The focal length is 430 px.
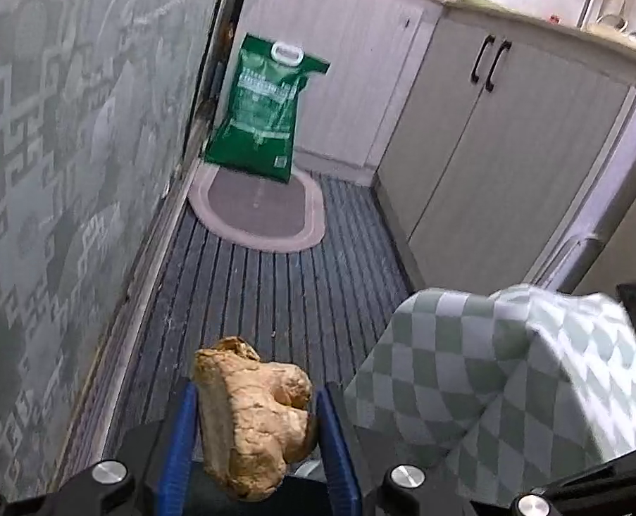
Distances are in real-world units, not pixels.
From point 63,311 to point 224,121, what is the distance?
1.058m

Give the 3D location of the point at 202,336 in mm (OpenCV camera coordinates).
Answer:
(-204, 139, 744)

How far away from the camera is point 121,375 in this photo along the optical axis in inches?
21.83

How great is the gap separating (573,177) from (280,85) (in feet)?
2.951

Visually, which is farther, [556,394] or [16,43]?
[556,394]

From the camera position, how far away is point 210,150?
1.257 m

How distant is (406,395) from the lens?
0.353 metres

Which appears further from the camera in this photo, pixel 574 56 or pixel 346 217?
pixel 346 217

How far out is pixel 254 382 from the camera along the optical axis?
4.45 inches

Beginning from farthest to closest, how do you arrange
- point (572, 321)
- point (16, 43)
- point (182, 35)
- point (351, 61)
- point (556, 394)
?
point (351, 61) > point (182, 35) > point (572, 321) > point (556, 394) > point (16, 43)

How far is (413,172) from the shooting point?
47.77 inches

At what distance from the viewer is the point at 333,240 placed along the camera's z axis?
1.169 metres

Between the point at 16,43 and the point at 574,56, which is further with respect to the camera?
the point at 574,56

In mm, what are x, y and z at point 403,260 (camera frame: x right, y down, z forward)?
(234, 6, 1175)

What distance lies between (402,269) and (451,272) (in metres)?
0.255

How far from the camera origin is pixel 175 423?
0.093 metres

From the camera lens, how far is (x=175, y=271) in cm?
84.7

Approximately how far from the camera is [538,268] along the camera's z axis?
663 mm

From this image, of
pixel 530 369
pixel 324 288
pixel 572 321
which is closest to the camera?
pixel 530 369

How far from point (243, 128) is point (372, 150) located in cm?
46.8

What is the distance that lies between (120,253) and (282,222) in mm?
656

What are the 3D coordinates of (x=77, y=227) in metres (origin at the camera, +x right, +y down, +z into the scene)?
(-0.185, -0.026, 0.298)

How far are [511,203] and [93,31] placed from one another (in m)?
0.745
